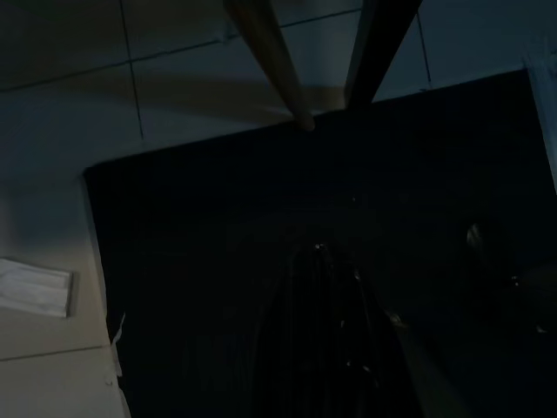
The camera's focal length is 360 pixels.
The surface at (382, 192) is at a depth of 0.68 metres.
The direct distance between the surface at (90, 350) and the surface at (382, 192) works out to 0.68 metres.
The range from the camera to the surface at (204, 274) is 0.71 metres.
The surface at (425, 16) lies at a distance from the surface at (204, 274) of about 0.66 metres.
